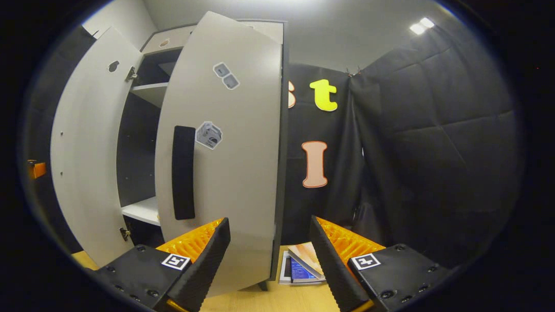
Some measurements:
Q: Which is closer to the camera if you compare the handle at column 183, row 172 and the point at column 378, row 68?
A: The handle at column 183, row 172.
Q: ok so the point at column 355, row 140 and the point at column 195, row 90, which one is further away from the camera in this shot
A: The point at column 355, row 140.
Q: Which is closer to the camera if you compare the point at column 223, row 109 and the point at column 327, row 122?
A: The point at column 223, row 109.
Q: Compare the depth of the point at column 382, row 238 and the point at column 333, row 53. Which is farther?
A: The point at column 333, row 53.
